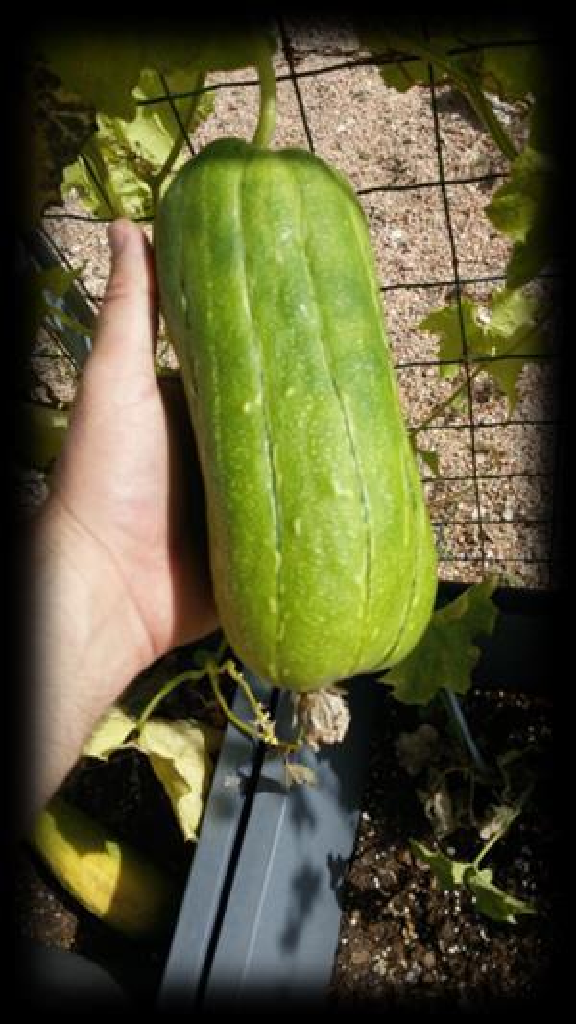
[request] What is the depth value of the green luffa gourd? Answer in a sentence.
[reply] The distance from the camera to the green luffa gourd is 50.7 centimetres.
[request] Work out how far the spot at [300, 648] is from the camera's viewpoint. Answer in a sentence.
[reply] From the look of it, the spot at [300, 648] is 52.3 centimetres from the camera.
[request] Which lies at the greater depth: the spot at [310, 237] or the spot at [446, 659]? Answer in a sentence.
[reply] Measured from the camera, the farther of the spot at [310, 237] and the spot at [446, 659] is the spot at [446, 659].
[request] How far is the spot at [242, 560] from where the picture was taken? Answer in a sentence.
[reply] The range from the camera to the spot at [242, 560] is 51.9 centimetres.
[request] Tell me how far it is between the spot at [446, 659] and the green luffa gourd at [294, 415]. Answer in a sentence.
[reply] The distance of the spot at [446, 659] from the green luffa gourd at [294, 415] is about 17.0 centimetres.
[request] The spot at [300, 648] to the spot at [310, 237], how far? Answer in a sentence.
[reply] The direct distance between the spot at [300, 648] and the spot at [310, 237] works out to 14.4 centimetres.
